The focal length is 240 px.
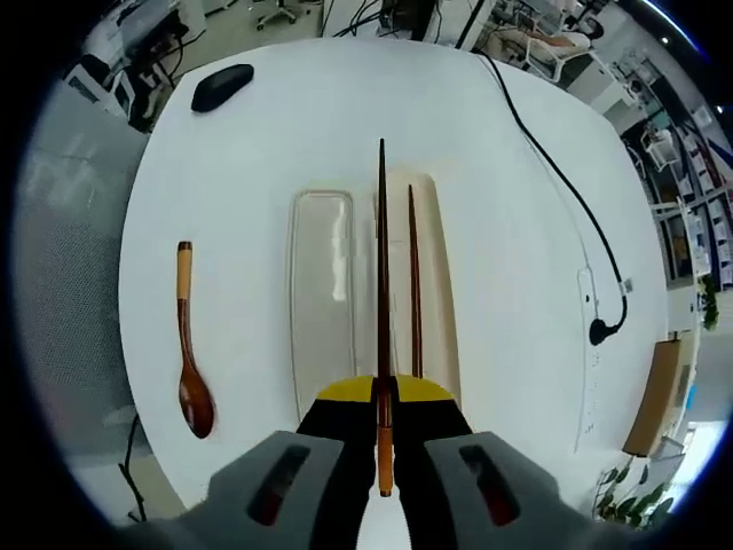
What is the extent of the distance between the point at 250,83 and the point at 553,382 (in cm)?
57.3

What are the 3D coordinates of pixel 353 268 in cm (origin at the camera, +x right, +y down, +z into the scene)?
(-2.0, -0.1, 20.3)

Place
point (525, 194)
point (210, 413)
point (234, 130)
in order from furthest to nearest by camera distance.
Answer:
point (525, 194) > point (234, 130) > point (210, 413)

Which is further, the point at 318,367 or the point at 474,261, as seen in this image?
the point at 474,261

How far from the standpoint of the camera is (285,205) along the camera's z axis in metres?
0.206

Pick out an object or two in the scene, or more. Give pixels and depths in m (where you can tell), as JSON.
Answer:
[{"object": "wooden spoon", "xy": [196, 401], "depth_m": 0.147}, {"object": "black computer mouse", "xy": [223, 85]}, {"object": "black cable", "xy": [561, 173]}]

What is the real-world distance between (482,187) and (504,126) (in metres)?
0.146

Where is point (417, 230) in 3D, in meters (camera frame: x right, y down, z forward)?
(0.036, -0.035, 0.212)

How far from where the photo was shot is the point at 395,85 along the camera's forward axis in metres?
0.261

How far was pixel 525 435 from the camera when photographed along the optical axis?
0.196 metres

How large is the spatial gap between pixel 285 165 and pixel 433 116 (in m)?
0.192

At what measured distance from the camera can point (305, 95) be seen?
0.238m

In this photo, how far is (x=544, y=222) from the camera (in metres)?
0.252

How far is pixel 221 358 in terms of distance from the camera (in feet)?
0.561

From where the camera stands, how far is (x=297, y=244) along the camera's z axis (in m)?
0.200

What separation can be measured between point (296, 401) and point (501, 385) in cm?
19.8

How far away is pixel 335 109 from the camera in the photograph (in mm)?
237

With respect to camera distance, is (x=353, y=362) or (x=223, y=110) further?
(x=223, y=110)
